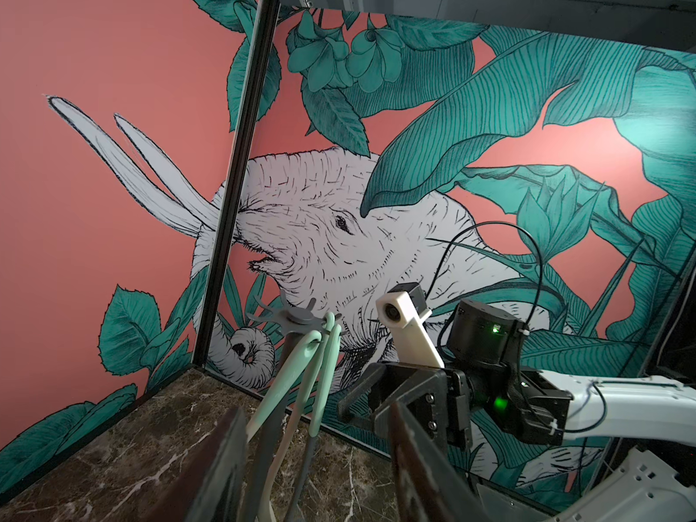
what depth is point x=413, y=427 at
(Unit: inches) Its depth is about 3.3 inches.
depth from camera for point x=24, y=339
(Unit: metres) Roughly 0.383 metres.
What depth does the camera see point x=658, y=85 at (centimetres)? The depth is 63.5 centimetres.
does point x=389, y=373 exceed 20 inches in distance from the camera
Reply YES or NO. NO
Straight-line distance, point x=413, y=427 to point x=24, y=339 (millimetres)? Estimated: 587 millimetres.
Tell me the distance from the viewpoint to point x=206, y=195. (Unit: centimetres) Close to 70.9 centimetres.
